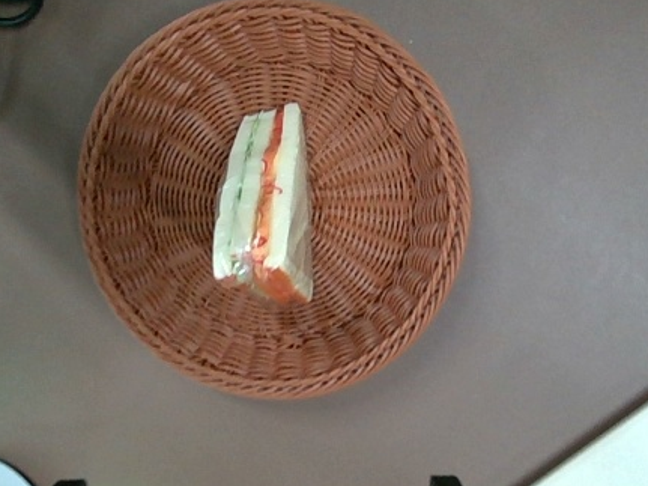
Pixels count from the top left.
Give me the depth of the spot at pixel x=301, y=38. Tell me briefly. Close to 43.7 centimetres.
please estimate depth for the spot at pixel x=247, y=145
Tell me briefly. The depth is 43.0 centimetres.
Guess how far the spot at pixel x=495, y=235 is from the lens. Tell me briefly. I'd say 46.7 centimetres.
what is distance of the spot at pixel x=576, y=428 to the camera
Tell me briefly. Somewhere near 47.5 centimetres.
